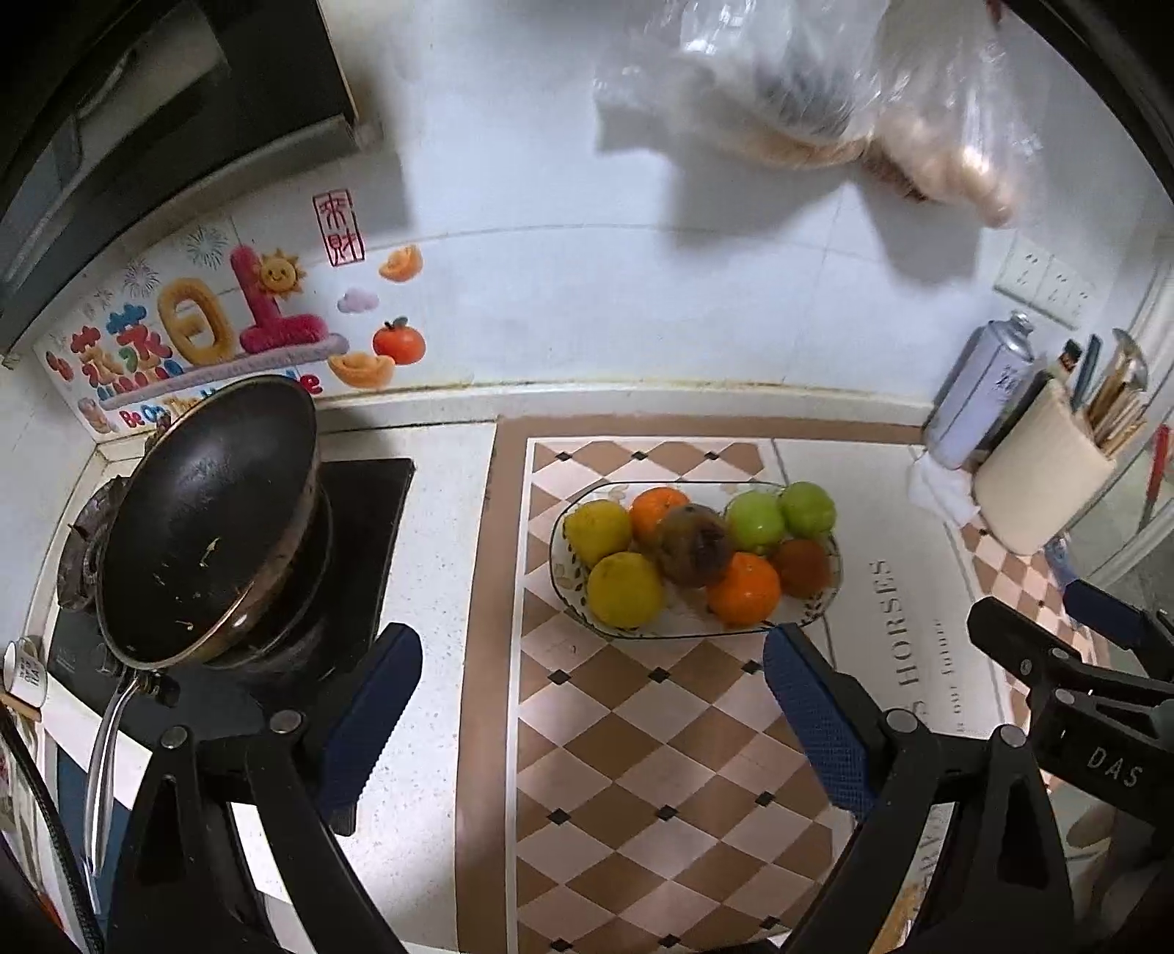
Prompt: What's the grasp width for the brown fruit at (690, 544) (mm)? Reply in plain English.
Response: For the brown fruit at (690, 544), the width is 59 mm.

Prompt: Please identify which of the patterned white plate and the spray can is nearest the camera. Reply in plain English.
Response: When the patterned white plate and the spray can are compared by distance to the camera, the closer is the patterned white plate.

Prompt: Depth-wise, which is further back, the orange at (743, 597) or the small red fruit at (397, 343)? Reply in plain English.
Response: Looking at the orange at (743, 597) and the small red fruit at (397, 343), the one further back is the small red fruit.

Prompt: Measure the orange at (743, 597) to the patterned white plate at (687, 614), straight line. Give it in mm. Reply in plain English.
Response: The patterned white plate at (687, 614) lies at a distance from the orange at (743, 597) of about 58 mm.

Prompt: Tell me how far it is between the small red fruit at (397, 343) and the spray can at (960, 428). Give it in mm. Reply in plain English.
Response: From the small red fruit at (397, 343) to the spray can at (960, 428) it is 712 mm.

